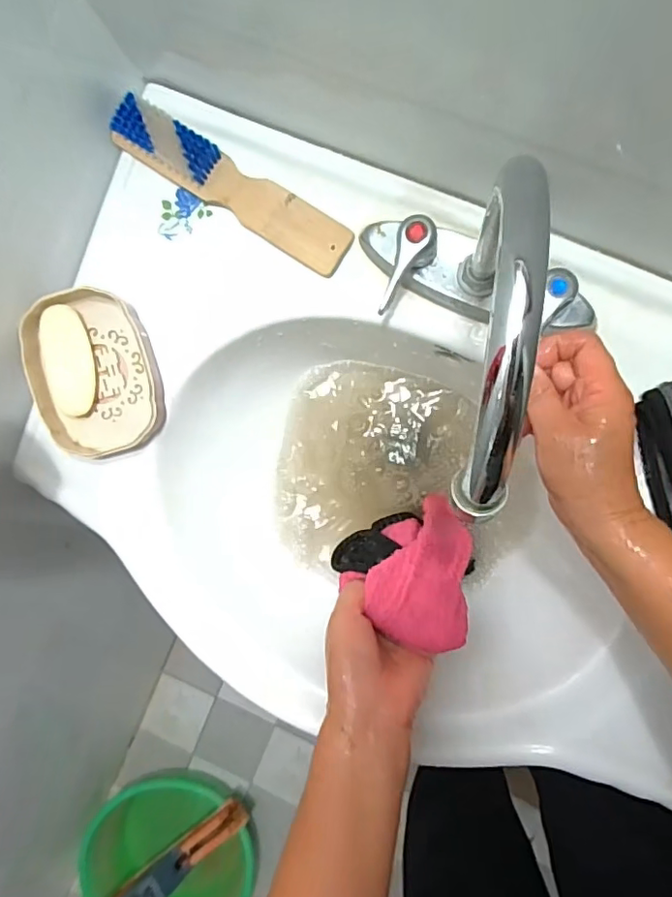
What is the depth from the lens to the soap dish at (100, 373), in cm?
44.8
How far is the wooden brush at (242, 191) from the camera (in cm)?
42.7
